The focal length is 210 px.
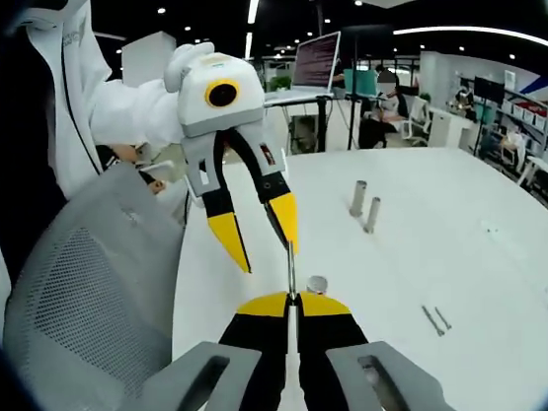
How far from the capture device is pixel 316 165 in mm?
555

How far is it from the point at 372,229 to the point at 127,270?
14.30 inches

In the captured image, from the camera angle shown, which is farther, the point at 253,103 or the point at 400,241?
the point at 400,241

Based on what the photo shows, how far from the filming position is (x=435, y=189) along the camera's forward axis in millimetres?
418

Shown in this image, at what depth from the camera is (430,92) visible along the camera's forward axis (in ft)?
12.29

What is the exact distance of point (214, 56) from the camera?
0.14 meters

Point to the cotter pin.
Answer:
(290,268)

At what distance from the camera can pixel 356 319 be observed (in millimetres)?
199

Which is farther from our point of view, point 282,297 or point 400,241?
point 400,241

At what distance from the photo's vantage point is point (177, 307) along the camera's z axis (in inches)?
8.81

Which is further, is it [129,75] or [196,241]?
[129,75]

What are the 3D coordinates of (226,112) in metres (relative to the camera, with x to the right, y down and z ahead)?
(-0.040, -0.077, 0.160)

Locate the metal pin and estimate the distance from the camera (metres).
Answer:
(318, 283), 0.178 metres

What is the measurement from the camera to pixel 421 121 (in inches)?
99.71

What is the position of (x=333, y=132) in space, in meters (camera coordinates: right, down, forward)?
(0.623, -0.772, 2.060)

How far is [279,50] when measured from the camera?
4.38 meters

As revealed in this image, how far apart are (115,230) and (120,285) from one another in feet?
0.24

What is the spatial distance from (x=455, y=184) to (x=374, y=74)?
1.49m

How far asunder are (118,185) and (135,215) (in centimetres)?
5.1
